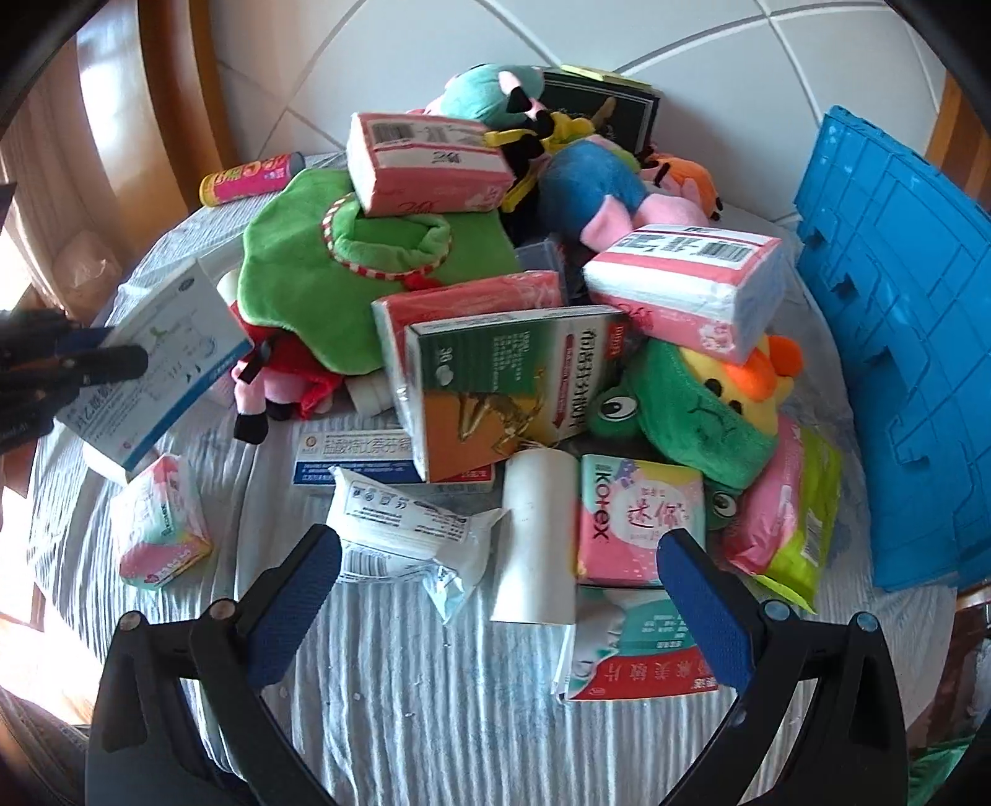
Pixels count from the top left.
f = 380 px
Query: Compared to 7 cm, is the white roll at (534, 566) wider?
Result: no
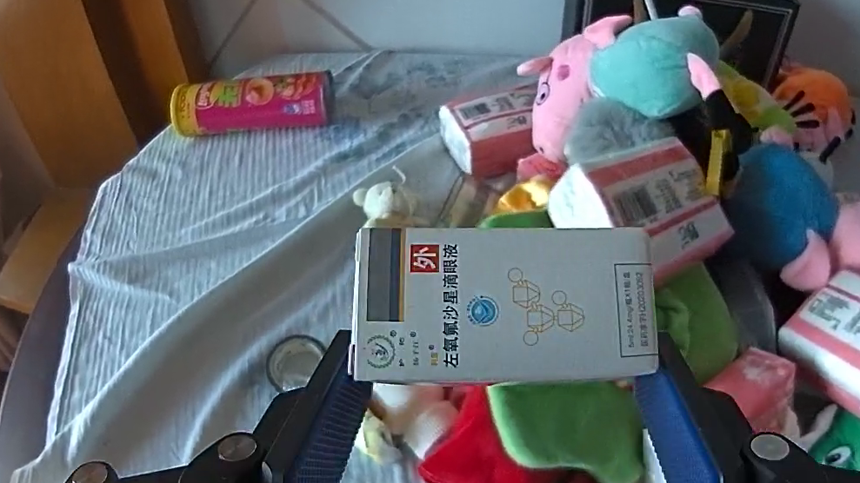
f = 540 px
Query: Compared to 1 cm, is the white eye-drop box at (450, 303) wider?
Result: yes
